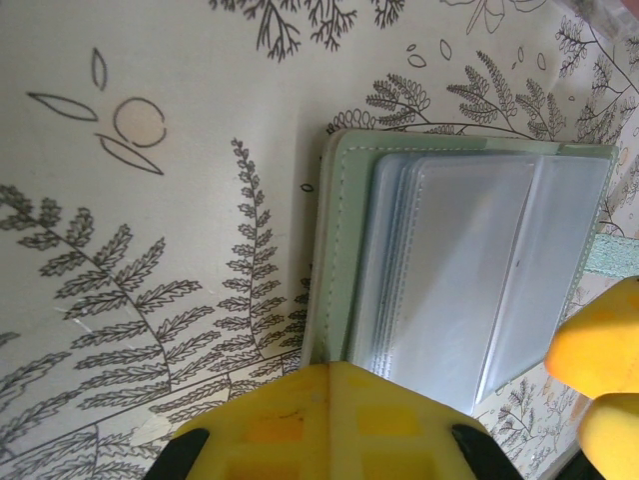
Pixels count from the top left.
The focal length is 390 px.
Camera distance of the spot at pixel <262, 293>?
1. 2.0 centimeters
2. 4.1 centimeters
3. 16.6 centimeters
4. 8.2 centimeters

4

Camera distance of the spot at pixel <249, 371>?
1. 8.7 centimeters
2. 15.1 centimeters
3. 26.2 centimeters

1

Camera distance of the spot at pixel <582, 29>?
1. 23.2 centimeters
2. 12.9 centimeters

2

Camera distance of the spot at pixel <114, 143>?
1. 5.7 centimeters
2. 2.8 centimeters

1

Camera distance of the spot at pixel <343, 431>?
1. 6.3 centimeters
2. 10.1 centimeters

1

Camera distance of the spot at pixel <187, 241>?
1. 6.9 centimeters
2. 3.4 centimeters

1

